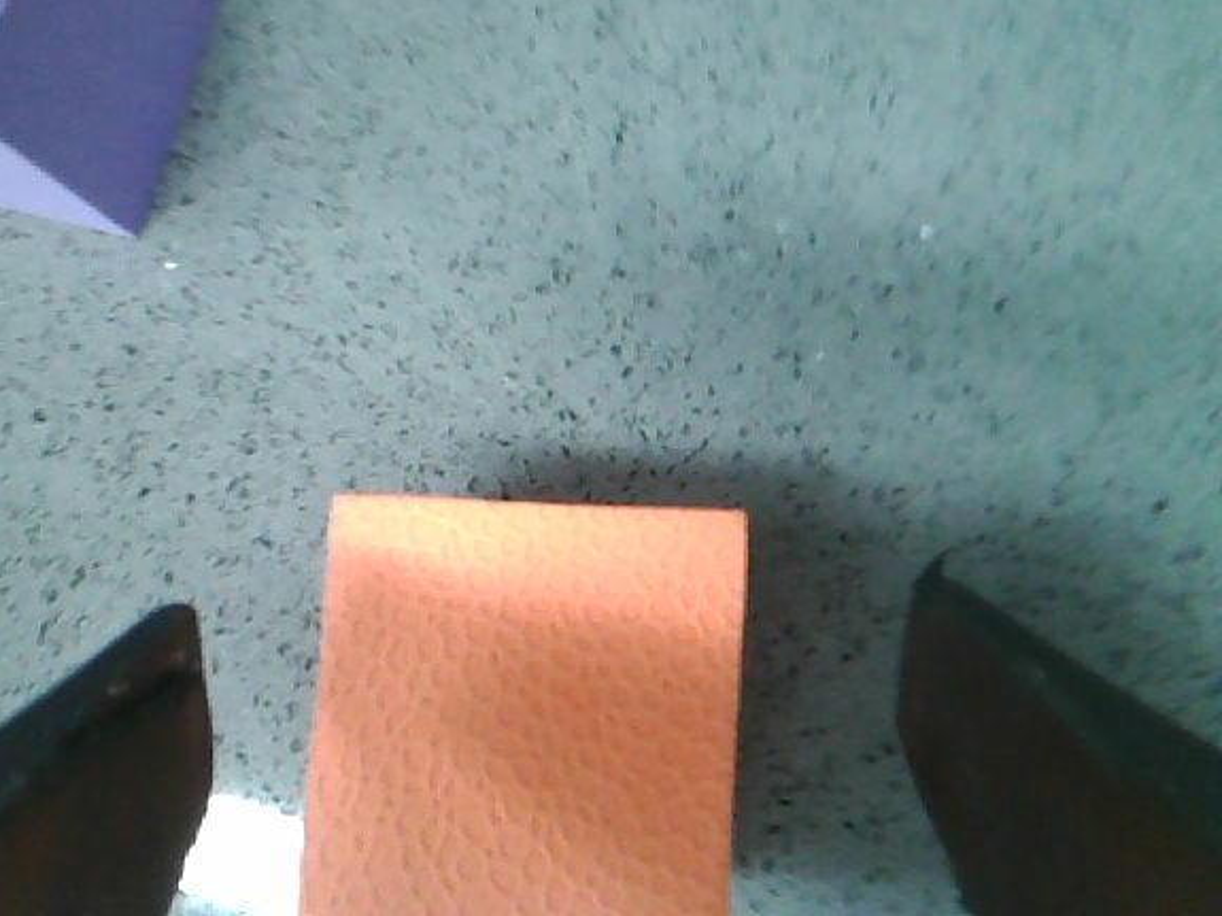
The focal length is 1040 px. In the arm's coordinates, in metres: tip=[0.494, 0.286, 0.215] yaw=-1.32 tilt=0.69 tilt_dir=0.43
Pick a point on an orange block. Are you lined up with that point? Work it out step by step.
Orange block: pixel (525, 751)
Spot straight below the gripper: (589, 677)
Error right in the picture ~ -0.009 m
Error up in the picture ~ -0.009 m
Picture right, in the arm's axes = (cos(yaw), sin(yaw)) = (cos(-1.32), sin(-1.32)) = (0.248, -0.969)
Picture up, in the arm's axes = (-sin(yaw), cos(yaw)) = (0.969, 0.248)
Move = error right * picture right + error up * picture up = -0.009 * (0.248, -0.969) + (-0.009) * (0.969, 0.248) = (-0.011, 0.006) m
Target = tip + move = (0.494, 0.286) + (-0.011, 0.006) = (0.483, 0.292) m
Distance to move = sqrt((-0.011)**2 + 0.006**2) = 0.013 m
Lined up (within 0.02 m)? 0.013 < 0.02, so yes
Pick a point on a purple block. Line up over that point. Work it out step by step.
Purple block: pixel (39, 24)
Spot straight below the gripper: (589, 677)
Error right in the picture ~ -0.093 m
Error up in the picture ~ 0.114 m
Picture right, in the arm's axes = (cos(yaw), sin(yaw)) = (cos(-1.32), sin(-1.32)) = (0.248, -0.969)
Picture up, in the arm's axes = (-sin(yaw), cos(yaw)) = (0.969, 0.248)
Move = error right * picture right + error up * picture up = -0.093 * (0.248, -0.969) + 0.114 * (0.969, 0.248) = (0.087, 0.118) m
Target = tip + move = (0.494, 0.286) + (0.087, 0.118) = (0.581, 0.404) m
Distance to move = sqrt(0.087**2 + 0.118**2) = 0.147 m
Already lined up (within 0.02 m)? 0.147 >= 0.02, so no
